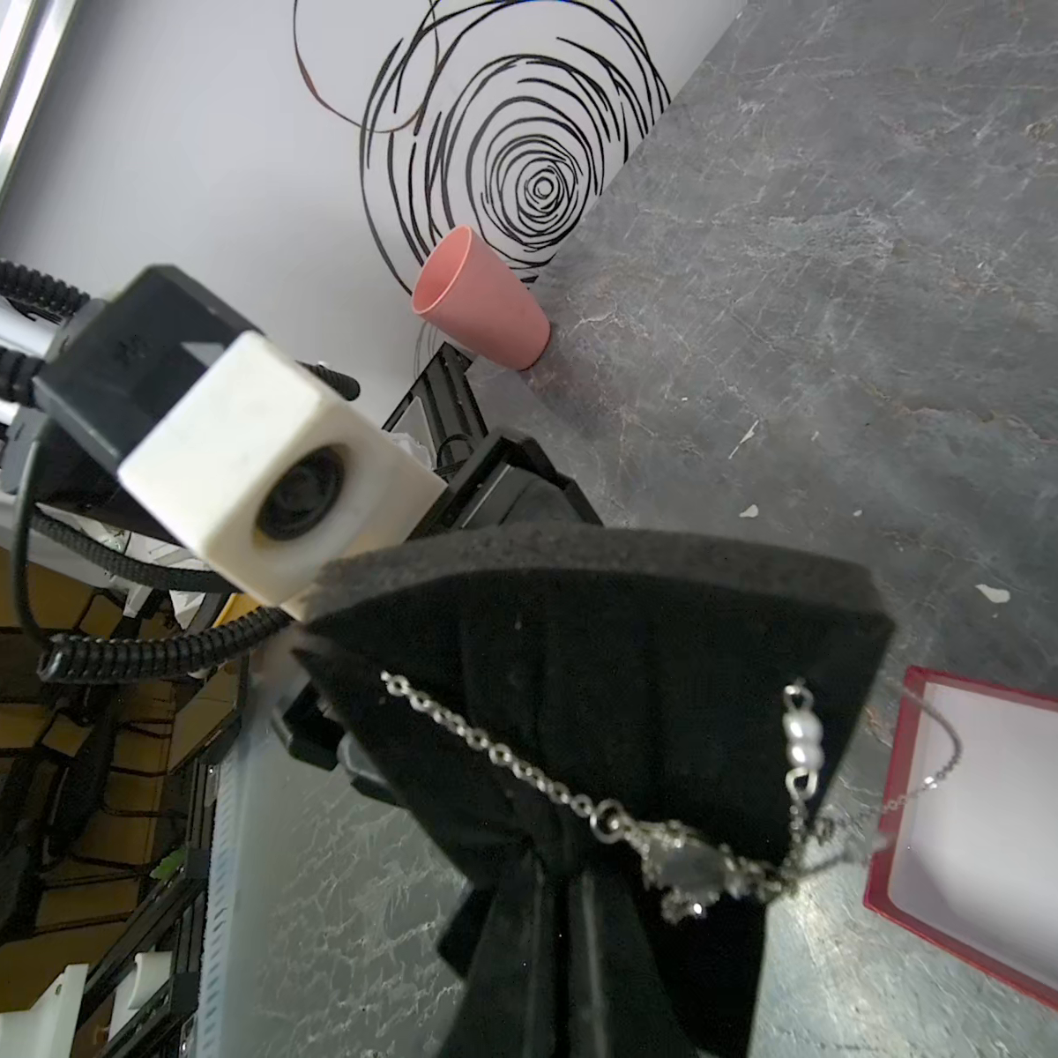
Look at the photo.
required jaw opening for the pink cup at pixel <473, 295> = 7.0cm
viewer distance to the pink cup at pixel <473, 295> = 46.8cm
